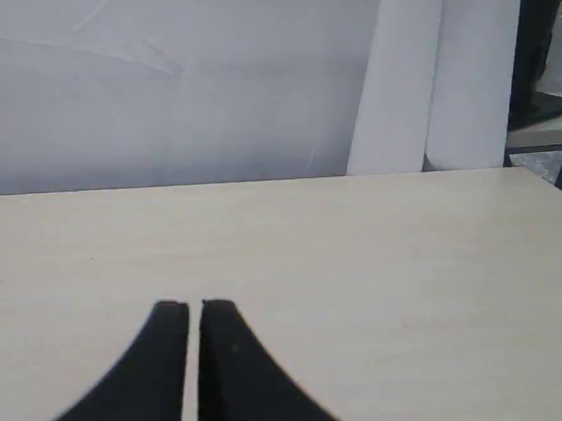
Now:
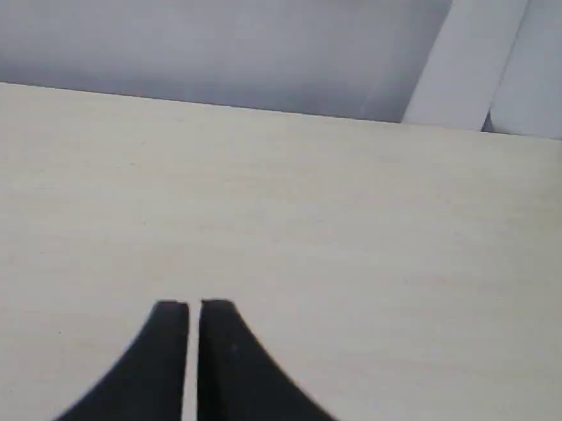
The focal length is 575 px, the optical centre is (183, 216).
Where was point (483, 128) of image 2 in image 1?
[423, 169]
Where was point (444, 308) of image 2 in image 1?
[412, 350]
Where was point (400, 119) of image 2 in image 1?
[344, 172]
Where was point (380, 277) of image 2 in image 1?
[347, 330]
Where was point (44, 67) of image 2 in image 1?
[0, 177]
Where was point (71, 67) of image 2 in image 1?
[26, 173]
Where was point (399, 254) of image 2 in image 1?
[362, 304]
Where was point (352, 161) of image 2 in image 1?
[306, 220]
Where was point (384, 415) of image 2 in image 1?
out of view
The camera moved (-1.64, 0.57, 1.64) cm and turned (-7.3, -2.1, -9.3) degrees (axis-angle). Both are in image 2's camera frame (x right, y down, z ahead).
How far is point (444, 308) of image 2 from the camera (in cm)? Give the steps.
Same point in image 1: (412, 350)
Lens distortion: small
Without the rotation = (412, 350) rotated by (7.3, 2.1, 9.3) degrees = (412, 313)
Shift in x = 412 − 444 = -32 px
Pixels from centre = 412 − 183 = 229 px
Depth = (focal length × move right − pixels from centre × move ahead) / shift = (575 × (-1.64) − 229 × 1.64) / (-32) = (-943 − 375.56) / (-32) = -1318.56 / (-32) = 41.2 cm
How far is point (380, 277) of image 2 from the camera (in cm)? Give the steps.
Same point in image 1: (347, 330)
Lens distortion: small
Without the rotation = (347, 330) rotated by (7.3, 2.1, 9.3) degrees = (352, 283)
Shift in x = 352 − 380 = -28 px
Pixels from centre = 352 − 183 = 169 px
Depth = (focal length × move right − pixels from centre × move ahead) / shift = (575 × (-1.64) − 169 × 1.64) / (-28) = (-943 − 277.16) / (-28) = -1220.16 / (-28) = 43.6 cm
